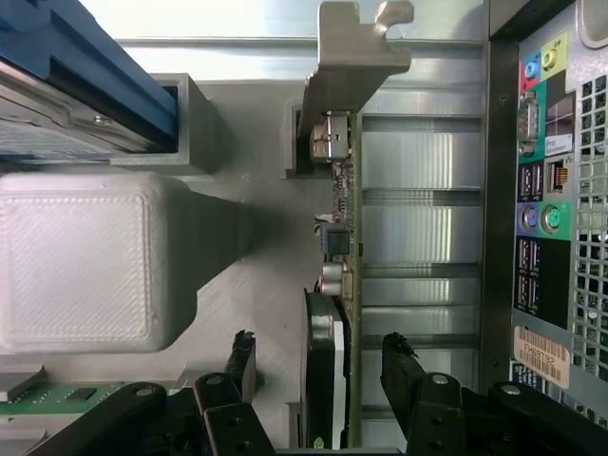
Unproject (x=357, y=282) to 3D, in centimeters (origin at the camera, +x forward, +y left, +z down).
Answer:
(12.2, -1.8, 1.6)

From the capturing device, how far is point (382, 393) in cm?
20.7

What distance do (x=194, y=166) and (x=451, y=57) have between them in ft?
0.483

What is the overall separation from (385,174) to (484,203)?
2.04 inches

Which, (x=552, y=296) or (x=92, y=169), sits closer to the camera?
(x=552, y=296)

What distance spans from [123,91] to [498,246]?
0.177 m

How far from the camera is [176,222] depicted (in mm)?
61

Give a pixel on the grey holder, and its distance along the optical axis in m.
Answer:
[195,123], 0.162 m

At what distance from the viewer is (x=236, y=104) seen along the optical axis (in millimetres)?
193

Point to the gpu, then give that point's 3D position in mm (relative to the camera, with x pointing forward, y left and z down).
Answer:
(334,229), at (129, -11, -1)

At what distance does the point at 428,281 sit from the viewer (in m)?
0.204

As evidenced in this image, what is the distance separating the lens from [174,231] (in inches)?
2.35

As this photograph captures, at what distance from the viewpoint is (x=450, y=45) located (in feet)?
0.650

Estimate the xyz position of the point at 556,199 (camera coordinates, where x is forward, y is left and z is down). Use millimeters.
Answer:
(158, -108, -14)

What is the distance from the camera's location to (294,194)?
0.196 metres

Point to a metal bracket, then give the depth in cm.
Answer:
(351, 66), 7.6 cm

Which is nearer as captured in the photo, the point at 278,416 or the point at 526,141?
the point at 526,141

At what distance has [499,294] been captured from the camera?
18.9cm

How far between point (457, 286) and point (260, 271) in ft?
0.353
